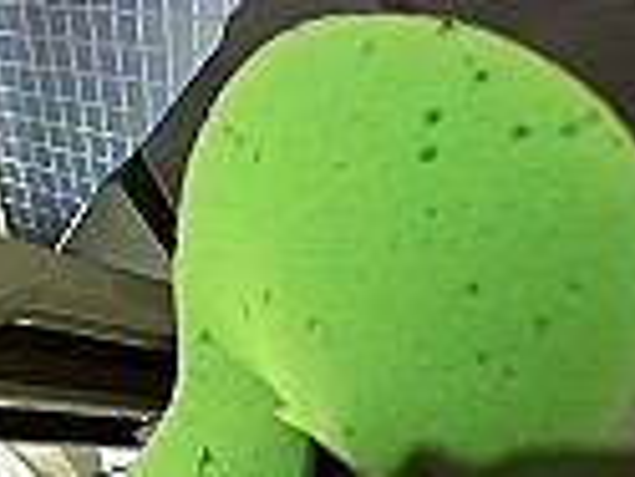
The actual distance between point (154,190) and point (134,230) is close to 0.052 metres.
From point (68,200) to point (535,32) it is 0.922 metres.
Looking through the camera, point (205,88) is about 0.426 metres away.
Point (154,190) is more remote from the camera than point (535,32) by 0.230 metres.
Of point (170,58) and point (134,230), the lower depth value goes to point (134,230).
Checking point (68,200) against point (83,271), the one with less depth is point (83,271).
